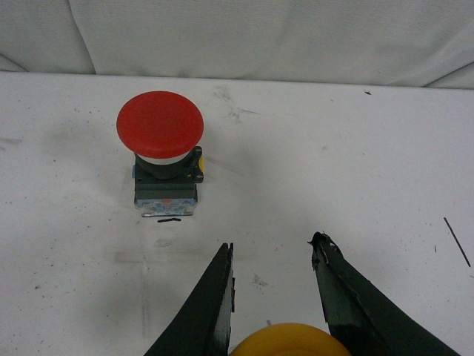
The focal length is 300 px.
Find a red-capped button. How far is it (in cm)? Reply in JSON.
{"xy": [160, 125], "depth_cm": 13.2}
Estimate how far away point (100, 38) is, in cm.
20.2
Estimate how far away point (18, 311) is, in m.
0.150
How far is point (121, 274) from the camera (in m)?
0.167
